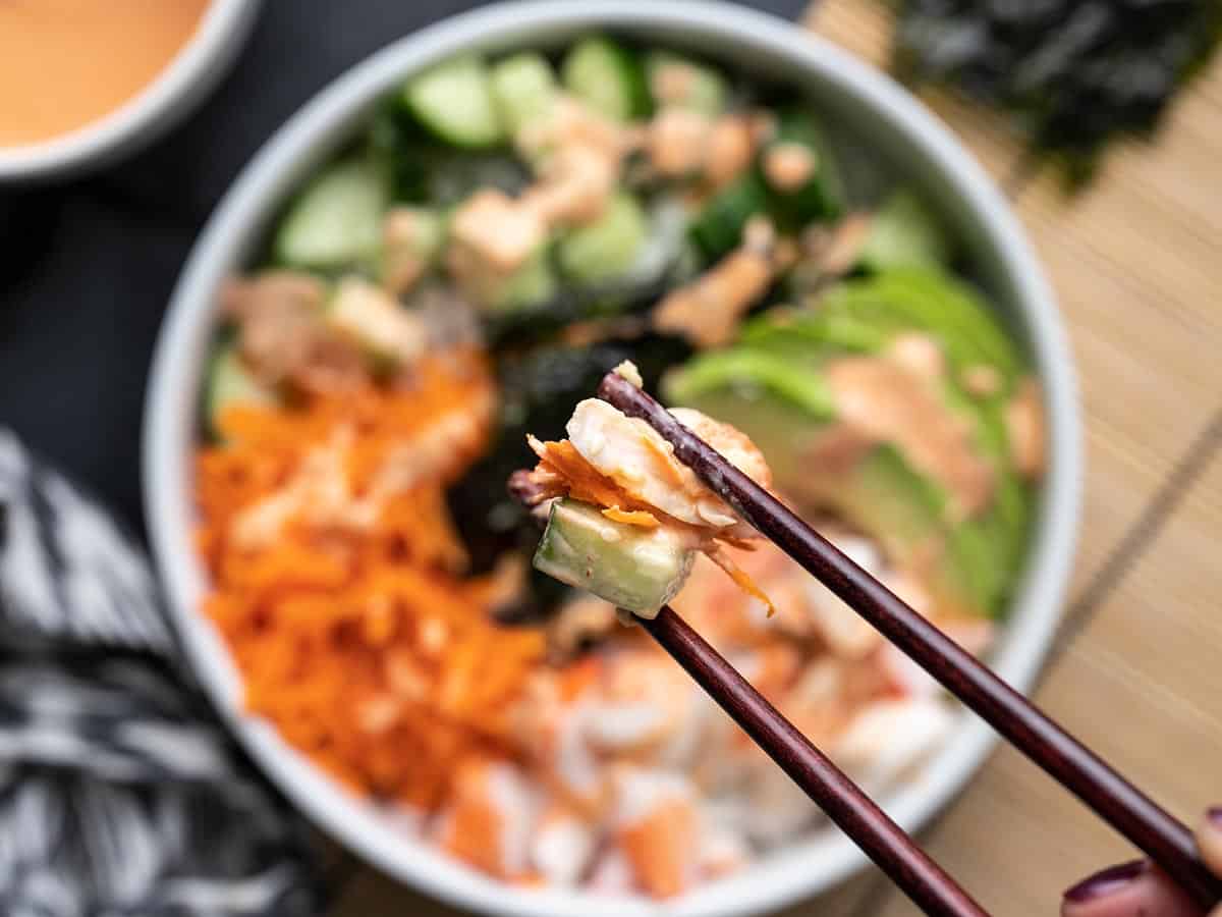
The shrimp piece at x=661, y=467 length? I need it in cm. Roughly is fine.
3
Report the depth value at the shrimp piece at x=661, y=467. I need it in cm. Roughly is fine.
27
